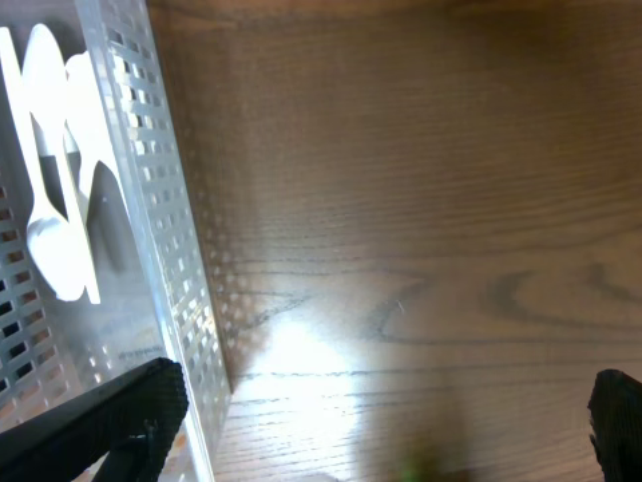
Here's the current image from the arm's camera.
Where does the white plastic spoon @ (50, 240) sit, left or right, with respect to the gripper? Left
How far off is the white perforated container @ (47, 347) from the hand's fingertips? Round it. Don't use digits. Thirty centimetres
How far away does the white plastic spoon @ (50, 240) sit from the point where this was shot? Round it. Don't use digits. Twenty-seven centimetres
